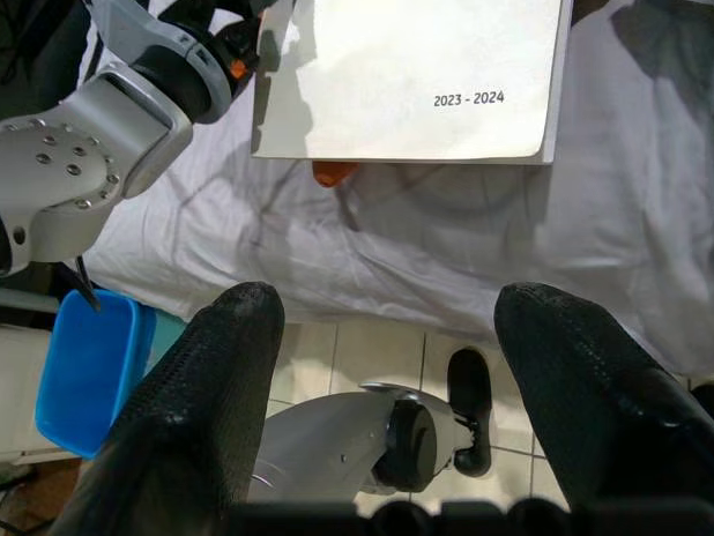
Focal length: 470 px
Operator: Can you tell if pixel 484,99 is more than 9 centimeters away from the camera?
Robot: Yes.
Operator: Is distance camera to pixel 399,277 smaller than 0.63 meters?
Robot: Yes.
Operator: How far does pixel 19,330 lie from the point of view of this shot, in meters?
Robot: 0.962
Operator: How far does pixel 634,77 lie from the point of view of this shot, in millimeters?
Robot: 247
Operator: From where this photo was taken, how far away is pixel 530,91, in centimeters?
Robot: 21.3
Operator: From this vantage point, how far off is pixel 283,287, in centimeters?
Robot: 45.3
